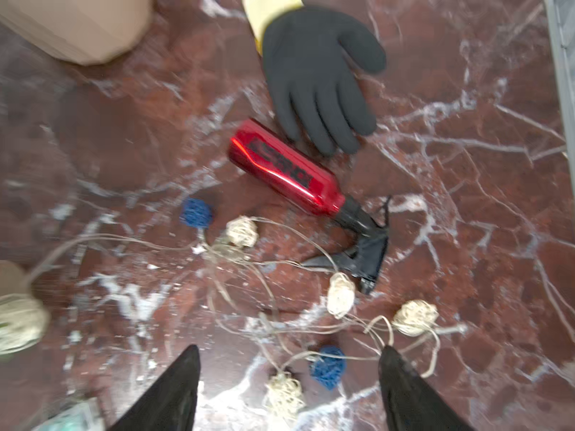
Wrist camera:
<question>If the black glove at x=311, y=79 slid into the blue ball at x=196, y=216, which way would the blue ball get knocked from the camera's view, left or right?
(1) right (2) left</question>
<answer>2</answer>
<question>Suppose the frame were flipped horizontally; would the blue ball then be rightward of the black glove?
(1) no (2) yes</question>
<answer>2</answer>
